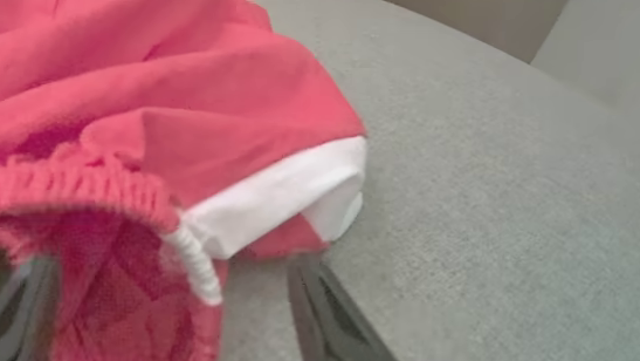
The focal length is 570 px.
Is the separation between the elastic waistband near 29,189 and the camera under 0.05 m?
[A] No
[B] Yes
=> A
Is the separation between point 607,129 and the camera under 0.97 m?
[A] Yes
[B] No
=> A
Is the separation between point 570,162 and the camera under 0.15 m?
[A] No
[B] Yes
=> A
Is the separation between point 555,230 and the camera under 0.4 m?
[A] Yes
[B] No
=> A
